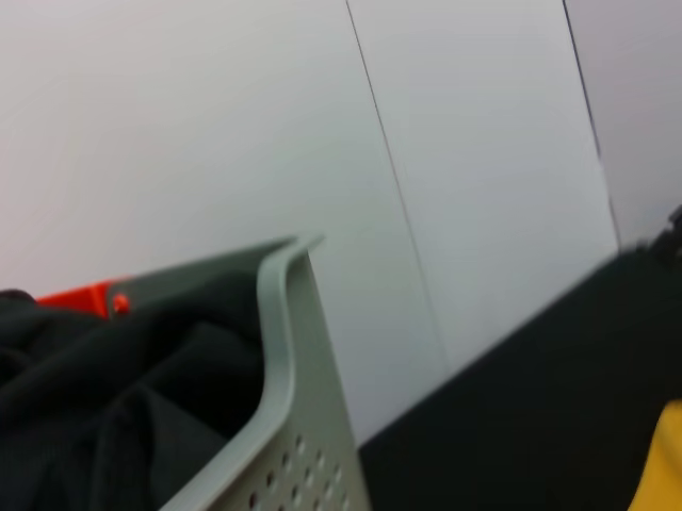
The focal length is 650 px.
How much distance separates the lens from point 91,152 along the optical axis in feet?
1.31

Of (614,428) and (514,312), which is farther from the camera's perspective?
(514,312)

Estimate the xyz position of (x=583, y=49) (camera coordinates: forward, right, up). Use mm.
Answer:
(774, 294, 247)

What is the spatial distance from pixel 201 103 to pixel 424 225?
0.25m

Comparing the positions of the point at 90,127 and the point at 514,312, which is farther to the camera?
the point at 514,312

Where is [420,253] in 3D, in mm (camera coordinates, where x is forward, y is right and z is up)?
(602, 80, 4)

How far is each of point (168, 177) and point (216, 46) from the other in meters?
0.10

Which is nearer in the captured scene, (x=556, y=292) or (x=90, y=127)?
(x=90, y=127)

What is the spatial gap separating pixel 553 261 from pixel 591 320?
0.08 meters

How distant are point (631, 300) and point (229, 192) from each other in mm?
505

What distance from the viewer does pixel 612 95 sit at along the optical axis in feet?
2.56

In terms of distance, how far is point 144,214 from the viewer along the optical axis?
16.59 inches

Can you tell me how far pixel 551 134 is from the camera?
0.73 metres

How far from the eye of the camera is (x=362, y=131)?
544 millimetres

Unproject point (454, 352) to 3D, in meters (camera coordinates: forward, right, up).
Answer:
(0.641, 0.119, -0.093)

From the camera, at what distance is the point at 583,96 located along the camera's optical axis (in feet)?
2.54

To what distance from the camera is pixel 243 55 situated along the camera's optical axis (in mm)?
463

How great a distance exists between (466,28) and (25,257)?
450mm

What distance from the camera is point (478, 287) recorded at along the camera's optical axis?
662mm

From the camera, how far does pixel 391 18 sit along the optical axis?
0.56m

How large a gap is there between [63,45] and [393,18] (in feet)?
0.93
